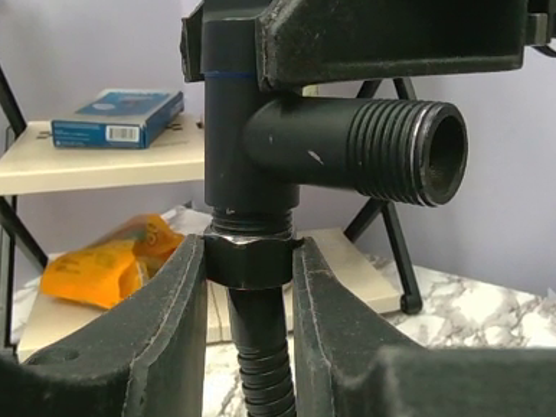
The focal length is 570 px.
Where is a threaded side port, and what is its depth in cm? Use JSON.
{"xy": [406, 153], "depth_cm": 10.0}
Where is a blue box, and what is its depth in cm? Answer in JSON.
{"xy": [117, 116], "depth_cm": 68.7}
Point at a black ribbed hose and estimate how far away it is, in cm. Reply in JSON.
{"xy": [270, 411], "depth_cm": 15.0}
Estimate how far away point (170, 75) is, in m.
1.026
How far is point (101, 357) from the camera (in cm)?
7.4
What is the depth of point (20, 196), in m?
0.782
